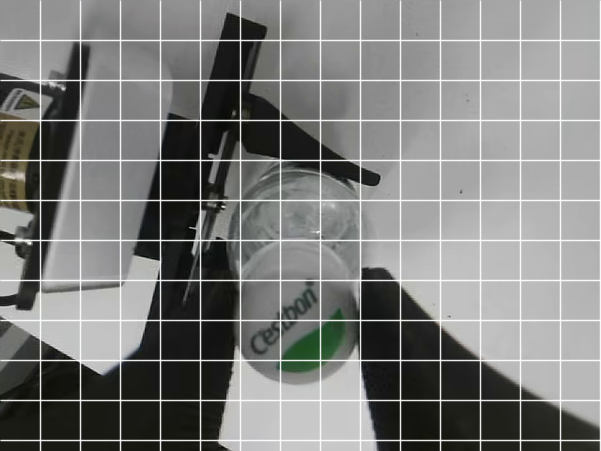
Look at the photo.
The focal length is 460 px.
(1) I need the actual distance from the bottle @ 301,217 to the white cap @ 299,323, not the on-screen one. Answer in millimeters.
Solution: ~64 mm
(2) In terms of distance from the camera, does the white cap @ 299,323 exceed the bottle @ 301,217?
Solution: no
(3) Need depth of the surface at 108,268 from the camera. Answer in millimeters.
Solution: ~133 mm
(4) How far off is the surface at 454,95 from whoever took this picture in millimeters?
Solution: ~272 mm
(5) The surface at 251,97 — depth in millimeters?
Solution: ~202 mm
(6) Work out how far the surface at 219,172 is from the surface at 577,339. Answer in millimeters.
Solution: ~252 mm
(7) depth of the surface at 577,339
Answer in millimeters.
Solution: ~298 mm
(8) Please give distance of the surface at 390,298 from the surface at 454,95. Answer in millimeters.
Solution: ~205 mm
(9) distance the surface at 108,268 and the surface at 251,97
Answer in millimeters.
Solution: ~102 mm
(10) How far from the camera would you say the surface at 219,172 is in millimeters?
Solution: ~209 mm
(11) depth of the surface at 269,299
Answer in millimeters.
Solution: ~109 mm
